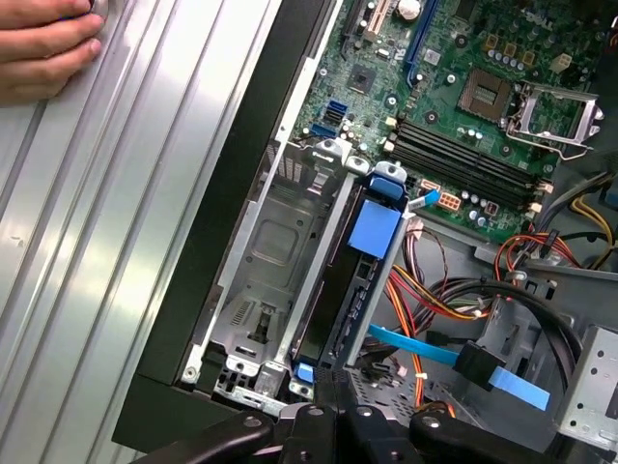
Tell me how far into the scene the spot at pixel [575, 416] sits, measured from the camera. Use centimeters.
20.5

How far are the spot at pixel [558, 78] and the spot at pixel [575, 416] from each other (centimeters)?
29.9

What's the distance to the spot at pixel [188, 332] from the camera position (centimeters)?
18.3

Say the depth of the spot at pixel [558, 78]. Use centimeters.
35.2

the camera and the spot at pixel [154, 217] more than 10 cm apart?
yes

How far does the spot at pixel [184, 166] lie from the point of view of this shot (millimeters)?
355

